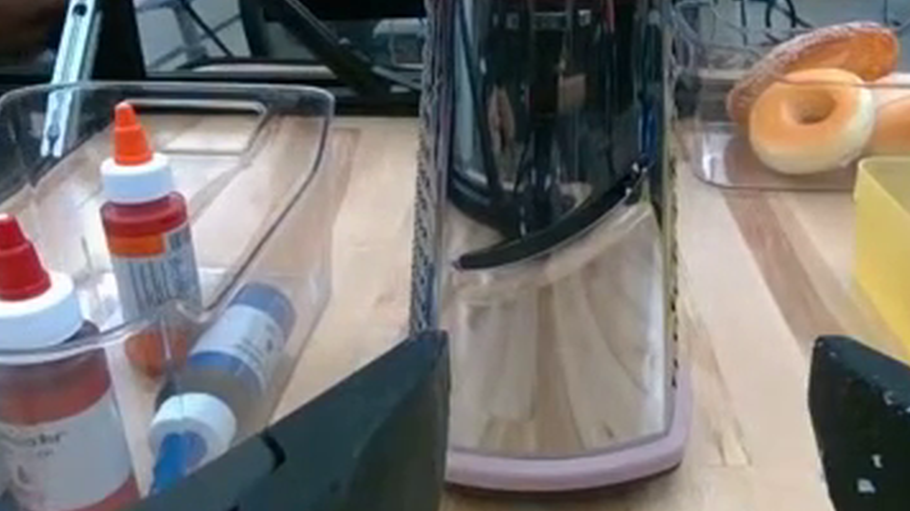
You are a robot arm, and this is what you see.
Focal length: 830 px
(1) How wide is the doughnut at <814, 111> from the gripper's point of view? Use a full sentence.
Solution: The true width of the doughnut at <814, 111> is 8.6 centimetres.
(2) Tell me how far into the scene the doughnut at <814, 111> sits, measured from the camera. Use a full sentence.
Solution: From the viewpoint of this photo, the doughnut at <814, 111> is 60.8 centimetres away.
